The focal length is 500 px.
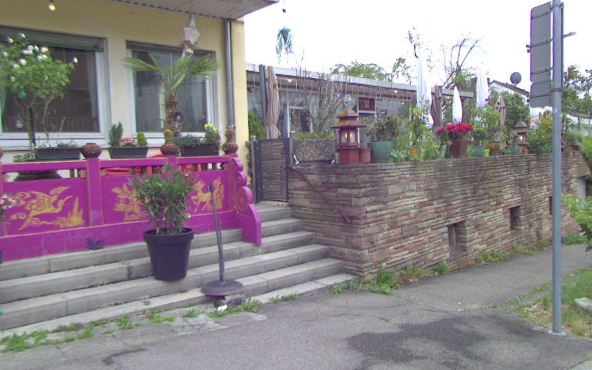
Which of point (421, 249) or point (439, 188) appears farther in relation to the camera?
point (439, 188)

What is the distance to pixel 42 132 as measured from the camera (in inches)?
281

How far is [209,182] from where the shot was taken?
6913 millimetres

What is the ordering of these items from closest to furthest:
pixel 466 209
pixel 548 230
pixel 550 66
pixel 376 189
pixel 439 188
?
pixel 550 66
pixel 376 189
pixel 439 188
pixel 466 209
pixel 548 230

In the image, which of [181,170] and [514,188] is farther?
[514,188]

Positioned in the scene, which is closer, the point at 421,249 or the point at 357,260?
the point at 357,260

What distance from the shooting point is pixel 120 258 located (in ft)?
19.3

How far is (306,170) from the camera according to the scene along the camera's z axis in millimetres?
7687

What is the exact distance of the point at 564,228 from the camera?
4.81 meters

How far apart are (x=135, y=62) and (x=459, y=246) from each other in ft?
21.1

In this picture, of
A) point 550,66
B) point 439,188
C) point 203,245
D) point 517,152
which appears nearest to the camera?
point 550,66

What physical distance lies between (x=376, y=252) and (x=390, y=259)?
42cm

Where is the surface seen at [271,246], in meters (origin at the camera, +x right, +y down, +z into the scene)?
(-0.34, 0.82, 6.93)

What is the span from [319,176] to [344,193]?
565 mm

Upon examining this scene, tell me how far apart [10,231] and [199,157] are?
2393 millimetres

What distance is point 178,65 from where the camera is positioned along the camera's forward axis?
697cm

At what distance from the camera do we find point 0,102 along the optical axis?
6.78m

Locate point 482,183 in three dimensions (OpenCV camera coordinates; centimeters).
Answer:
(369, -2, 985)

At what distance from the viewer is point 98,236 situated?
589 centimetres

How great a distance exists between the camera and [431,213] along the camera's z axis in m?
8.18

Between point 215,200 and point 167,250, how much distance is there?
0.76 m

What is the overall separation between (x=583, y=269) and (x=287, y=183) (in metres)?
5.54

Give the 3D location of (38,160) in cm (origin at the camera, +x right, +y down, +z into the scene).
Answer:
(-283, -26, 550)
